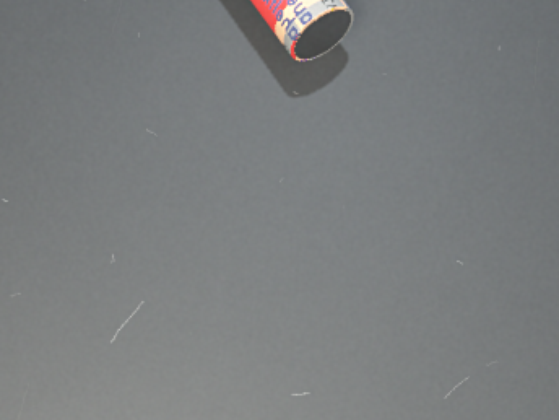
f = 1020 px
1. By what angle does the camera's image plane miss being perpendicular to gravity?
~26 degrees
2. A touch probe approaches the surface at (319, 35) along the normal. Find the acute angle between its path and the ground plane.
~0 degrees
